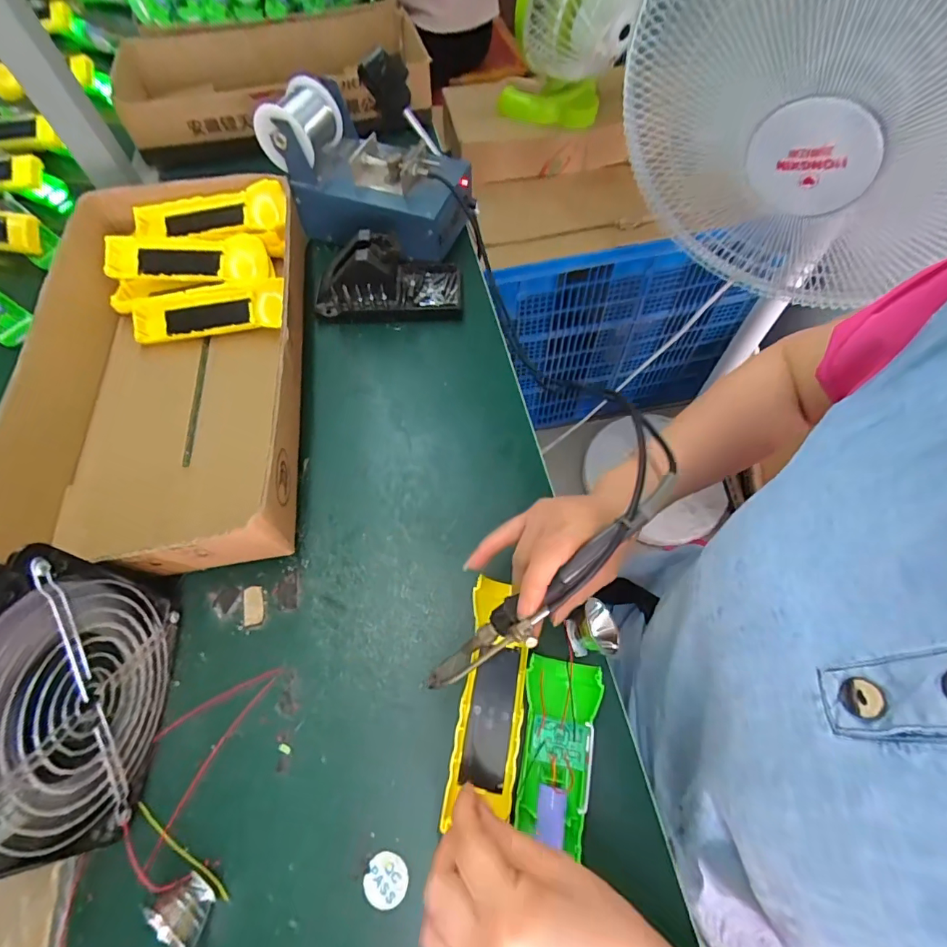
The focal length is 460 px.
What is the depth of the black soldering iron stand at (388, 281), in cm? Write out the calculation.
Endpoints: (318, 287), (462, 286)
Physical span ≈ 15.7 cm
Span in pixels = √((462 - 318)² + (287 - 286)²) = 144 px
Depth = focal length · physical span / span in pixels = 460 · 15.7 / 144 = 50.2 cm
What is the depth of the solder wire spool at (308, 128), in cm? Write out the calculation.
Endpoints: (264, 154), (333, 96)
Physical span ≈ 9.6 cm
Span in pixels = √((333 - 264)² + (154 - 96)²) = 90 px
Depth = focal length · physical span / span in pixels = 460 · 9.6 / 90 = 49.1 cm
